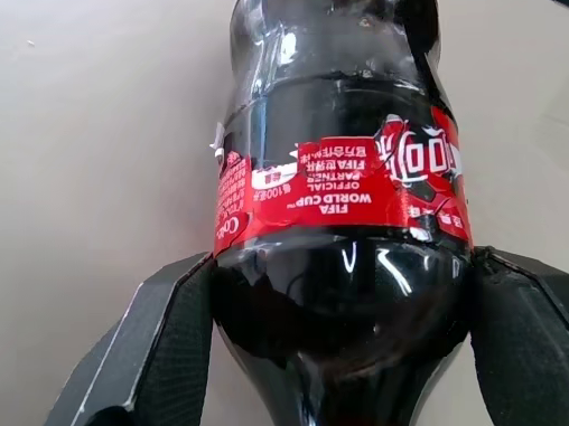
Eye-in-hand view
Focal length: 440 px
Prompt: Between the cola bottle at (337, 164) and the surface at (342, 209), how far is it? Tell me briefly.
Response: Roughly 10 mm in a straight line.

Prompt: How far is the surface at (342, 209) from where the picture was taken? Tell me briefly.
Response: 82 mm.

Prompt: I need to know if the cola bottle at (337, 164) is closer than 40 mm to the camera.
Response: no

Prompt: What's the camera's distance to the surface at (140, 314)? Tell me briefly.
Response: Close to 70 mm.

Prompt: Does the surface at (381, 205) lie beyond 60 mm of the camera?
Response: yes

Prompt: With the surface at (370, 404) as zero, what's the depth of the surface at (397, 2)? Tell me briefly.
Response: 31 mm, approximately.

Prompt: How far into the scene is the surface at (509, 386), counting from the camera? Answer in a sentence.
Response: Its depth is about 73 mm.

